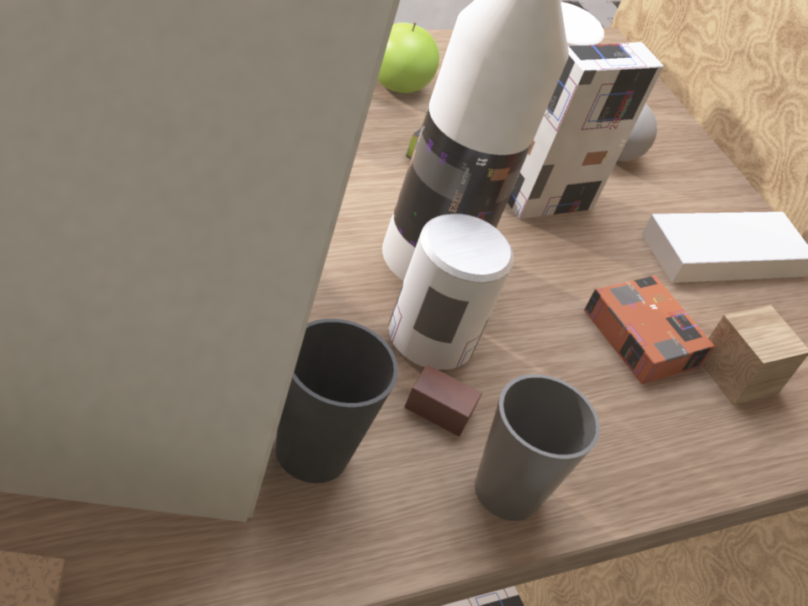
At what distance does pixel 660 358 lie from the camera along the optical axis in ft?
3.072

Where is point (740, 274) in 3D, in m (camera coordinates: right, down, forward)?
(0.326, -0.027, 1.081)

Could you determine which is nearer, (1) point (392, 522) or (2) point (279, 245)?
(2) point (279, 245)

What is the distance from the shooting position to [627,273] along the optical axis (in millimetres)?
1051

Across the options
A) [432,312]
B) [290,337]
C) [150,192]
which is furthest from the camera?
[432,312]

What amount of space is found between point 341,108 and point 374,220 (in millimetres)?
493

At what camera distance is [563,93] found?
977mm

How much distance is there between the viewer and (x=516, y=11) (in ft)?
2.604

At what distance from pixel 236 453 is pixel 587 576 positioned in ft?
3.276

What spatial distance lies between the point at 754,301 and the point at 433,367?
14.31 inches

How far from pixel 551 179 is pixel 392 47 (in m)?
0.218

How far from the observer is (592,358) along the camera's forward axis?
0.958 m

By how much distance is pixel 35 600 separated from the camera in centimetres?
65.7

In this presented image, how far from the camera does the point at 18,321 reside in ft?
2.013

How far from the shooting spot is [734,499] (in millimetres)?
886

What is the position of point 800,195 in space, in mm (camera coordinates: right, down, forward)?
(410, -111, 1153)

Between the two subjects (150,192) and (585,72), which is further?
(585,72)

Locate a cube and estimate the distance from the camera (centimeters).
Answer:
(753, 354), 93.1 centimeters
